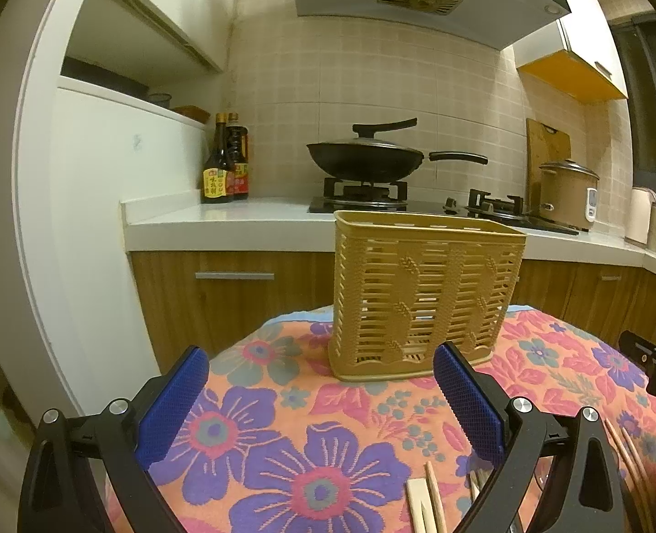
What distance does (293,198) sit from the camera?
0.88 meters

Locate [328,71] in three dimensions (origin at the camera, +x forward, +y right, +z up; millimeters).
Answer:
(857, 7, 723)

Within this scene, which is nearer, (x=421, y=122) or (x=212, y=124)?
(x=212, y=124)

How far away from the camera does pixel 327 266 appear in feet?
1.50

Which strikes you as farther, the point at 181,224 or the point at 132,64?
the point at 132,64

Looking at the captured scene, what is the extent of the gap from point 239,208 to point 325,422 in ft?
1.72

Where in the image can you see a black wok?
[367,156]

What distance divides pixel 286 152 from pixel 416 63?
0.63 meters

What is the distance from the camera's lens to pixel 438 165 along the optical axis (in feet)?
3.19

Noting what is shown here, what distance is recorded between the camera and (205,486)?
0.422ft

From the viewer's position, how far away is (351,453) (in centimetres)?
16.8

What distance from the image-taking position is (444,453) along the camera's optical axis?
162 mm

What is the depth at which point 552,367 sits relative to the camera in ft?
0.78

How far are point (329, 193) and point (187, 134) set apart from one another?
438 mm

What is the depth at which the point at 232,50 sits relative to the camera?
80.5cm

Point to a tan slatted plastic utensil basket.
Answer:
(421,296)

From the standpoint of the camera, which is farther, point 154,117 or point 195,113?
point 195,113

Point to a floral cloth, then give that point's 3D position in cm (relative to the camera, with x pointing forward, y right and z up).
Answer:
(285, 432), at (18.5, -3.2, -12.6)

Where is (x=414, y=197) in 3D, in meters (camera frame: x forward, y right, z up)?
(1.010, 0.329, 0.260)

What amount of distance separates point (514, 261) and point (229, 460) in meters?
0.30
